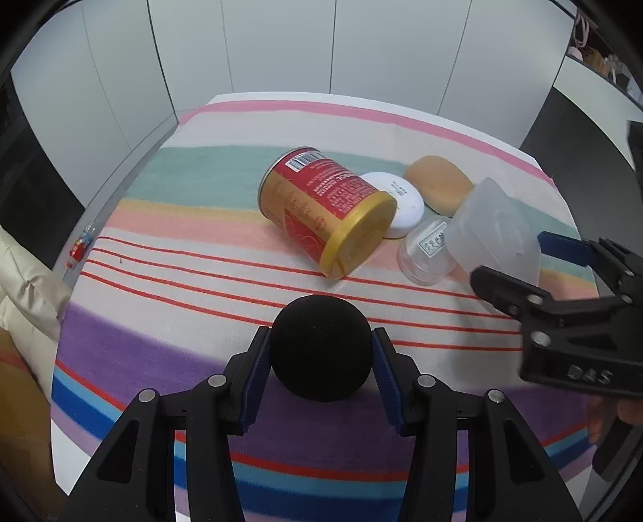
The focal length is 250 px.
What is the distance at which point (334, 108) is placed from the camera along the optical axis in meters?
0.259

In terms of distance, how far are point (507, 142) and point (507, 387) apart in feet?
3.904

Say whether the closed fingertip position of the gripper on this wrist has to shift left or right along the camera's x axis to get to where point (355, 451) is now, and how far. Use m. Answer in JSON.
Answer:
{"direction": "right", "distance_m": 0.020}

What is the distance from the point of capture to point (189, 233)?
164 millimetres

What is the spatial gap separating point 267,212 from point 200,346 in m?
0.089

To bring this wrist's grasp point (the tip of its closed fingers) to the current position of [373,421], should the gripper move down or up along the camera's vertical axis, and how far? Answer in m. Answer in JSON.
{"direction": "down", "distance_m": 0.047}

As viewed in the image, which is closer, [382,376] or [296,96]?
[382,376]

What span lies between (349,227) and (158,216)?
163 millimetres

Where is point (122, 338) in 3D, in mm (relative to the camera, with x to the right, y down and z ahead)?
(-135, 46, 124)

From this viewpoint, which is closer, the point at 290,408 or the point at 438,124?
the point at 290,408

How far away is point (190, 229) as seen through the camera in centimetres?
16.6

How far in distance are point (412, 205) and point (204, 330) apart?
16.2 cm

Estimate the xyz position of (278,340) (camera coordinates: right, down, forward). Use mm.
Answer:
(-19, 32, 109)

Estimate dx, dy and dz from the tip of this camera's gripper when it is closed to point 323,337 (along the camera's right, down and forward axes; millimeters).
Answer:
(2, -5, -22)

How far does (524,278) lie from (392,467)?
0.459 feet

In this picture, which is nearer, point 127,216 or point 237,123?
point 127,216

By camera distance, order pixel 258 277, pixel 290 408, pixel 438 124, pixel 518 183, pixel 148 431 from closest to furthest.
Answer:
1. pixel 148 431
2. pixel 290 408
3. pixel 258 277
4. pixel 518 183
5. pixel 438 124

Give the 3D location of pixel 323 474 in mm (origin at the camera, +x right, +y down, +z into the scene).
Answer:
(2, 109, 99)

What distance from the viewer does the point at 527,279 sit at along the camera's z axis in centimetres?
11.9

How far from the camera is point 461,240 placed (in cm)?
12.8

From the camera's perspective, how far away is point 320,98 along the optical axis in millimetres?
273

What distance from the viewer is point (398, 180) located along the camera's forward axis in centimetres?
17.6

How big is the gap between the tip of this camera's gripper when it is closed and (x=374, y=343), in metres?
0.035

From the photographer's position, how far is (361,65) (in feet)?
2.335

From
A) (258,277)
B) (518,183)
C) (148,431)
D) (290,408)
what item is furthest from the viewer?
(518,183)

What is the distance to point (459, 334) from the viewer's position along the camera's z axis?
13.8 cm
